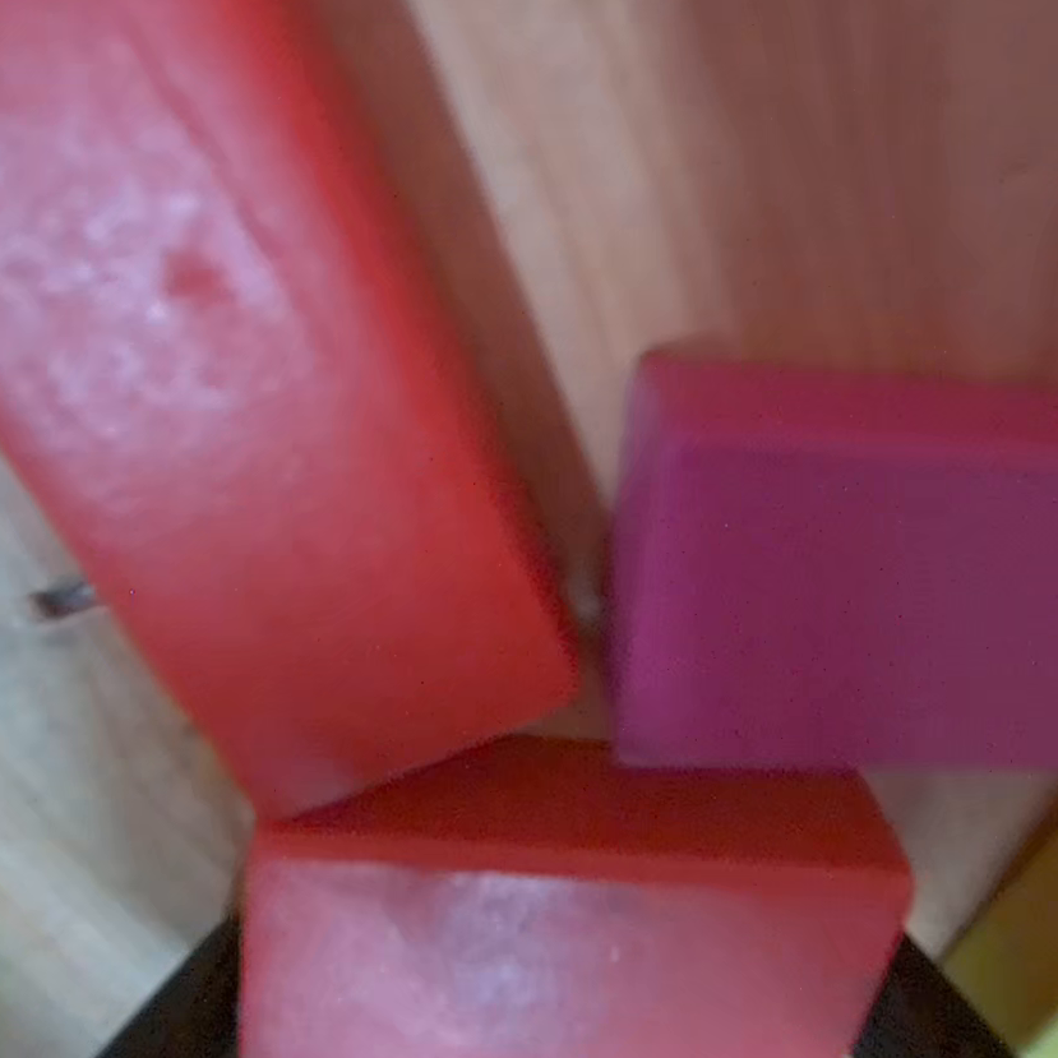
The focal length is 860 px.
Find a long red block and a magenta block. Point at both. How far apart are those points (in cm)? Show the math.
Long red block: pixel (532, 920), depth ≈ 7.5 cm
Magenta block: pixel (933, 574), depth ≈ 6.7 cm
Difference across the image ≈ 4.3 cm
Depth difference = 7.5 - 6.7 = 0.8 cm
Total distance = √(difference across the image² + depth difference²) = √(4.3² + 0.8²) = 4.4 cm
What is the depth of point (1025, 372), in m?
0.075
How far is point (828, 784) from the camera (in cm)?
8.6
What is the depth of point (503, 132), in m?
0.064
